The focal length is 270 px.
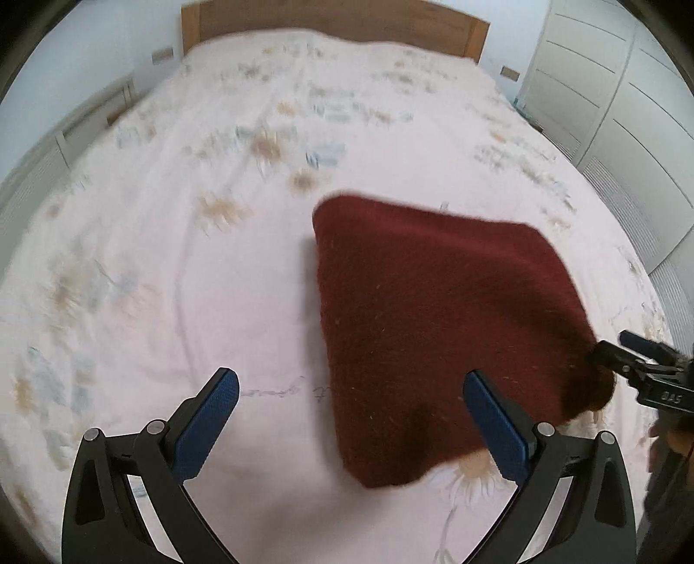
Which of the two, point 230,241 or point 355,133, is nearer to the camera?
point 230,241

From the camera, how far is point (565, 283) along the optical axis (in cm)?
21.4

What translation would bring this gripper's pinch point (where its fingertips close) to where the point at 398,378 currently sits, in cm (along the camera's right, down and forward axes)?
(3.3, 2.1, 3.5)

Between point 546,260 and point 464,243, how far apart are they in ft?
0.361

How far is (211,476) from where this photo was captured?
0.536 ft

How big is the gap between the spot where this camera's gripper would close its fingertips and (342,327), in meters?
0.050

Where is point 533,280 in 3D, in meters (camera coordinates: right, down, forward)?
(0.168, -0.010, 0.200)

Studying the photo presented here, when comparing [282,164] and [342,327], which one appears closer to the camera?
[342,327]

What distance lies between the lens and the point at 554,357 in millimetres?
178

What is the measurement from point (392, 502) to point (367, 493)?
0.024 meters

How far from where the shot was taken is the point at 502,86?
128.3cm

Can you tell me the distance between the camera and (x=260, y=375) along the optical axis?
0.218m

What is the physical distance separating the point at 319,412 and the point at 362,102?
689 millimetres

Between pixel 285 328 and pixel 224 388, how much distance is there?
14.7cm

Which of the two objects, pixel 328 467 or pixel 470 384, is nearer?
pixel 470 384

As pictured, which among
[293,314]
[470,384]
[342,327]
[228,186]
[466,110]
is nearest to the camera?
[470,384]

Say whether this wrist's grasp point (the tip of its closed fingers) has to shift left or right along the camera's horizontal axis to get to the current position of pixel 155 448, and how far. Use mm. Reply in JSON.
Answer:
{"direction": "left", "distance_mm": 55}

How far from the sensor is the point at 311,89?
1.915 feet

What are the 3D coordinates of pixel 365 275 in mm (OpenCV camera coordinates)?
(12, -12, 199)

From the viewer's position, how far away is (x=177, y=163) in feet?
1.186

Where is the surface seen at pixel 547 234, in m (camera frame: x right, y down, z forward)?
(0.355, -0.102, 0.371)

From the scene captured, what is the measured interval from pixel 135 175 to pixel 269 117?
30.3 centimetres

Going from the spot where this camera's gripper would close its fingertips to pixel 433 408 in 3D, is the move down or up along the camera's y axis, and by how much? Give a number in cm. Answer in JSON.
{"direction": "down", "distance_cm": 4.1}

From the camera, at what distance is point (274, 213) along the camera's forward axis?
0.313m

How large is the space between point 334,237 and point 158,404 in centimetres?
22.4

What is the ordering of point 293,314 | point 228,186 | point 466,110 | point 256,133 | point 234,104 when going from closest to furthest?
point 293,314 → point 228,186 → point 256,133 → point 234,104 → point 466,110

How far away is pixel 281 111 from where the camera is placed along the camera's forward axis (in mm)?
490
